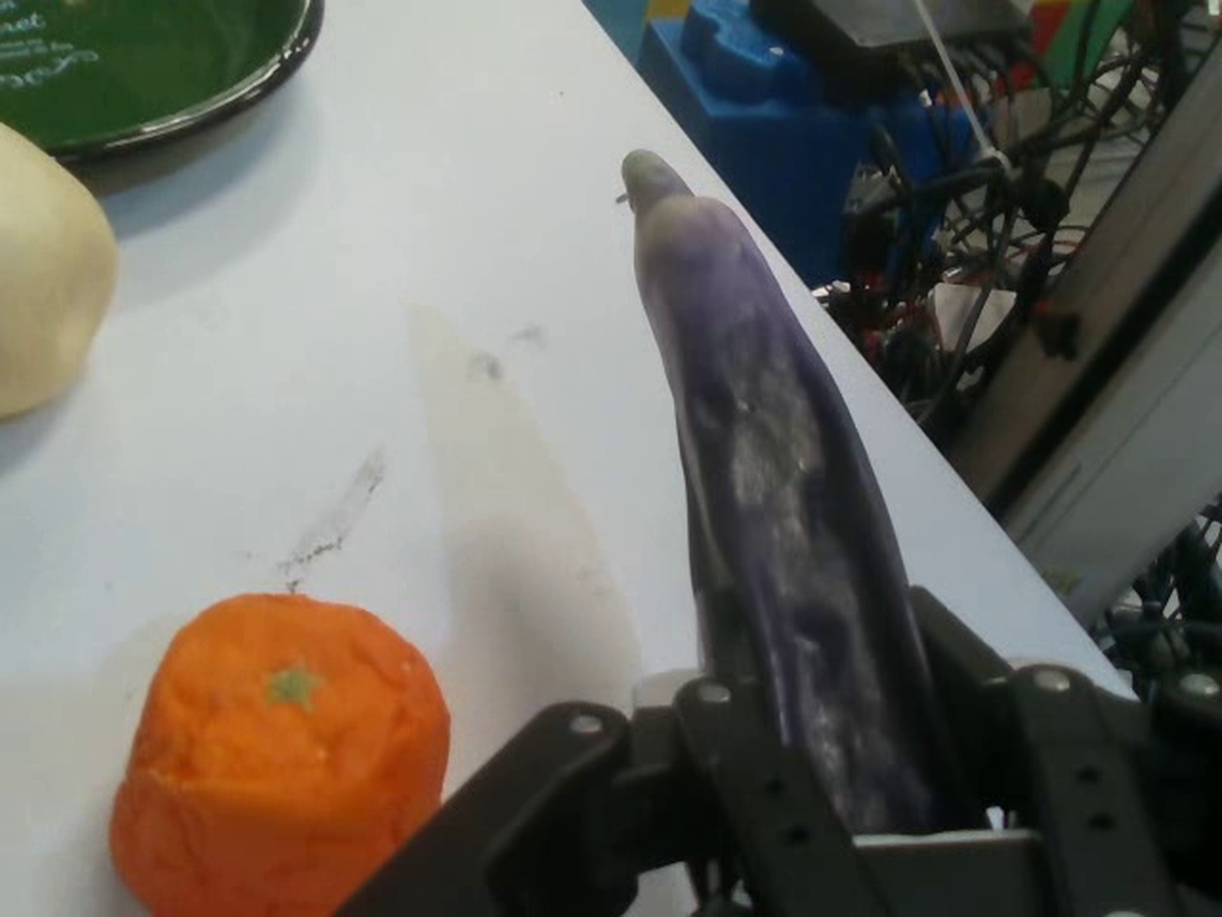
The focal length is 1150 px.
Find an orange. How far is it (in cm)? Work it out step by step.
Pixel: (283, 772)
Endpoints: (130, 755), (447, 755)
Apparent span = 447 - 130 = 317 px
True span ≈ 5.5 cm
Depth = focal length · true span / apparent span = 1150 · 5.5 / 317 = 20.0 cm
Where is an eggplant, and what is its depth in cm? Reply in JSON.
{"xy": [772, 480], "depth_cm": 18.0}
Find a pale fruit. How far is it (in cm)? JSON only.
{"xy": [41, 258], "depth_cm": 25.9}
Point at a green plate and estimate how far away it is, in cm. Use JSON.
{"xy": [172, 85], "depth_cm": 39.2}
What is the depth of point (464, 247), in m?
0.377
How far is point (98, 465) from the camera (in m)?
0.288
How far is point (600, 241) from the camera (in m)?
0.396
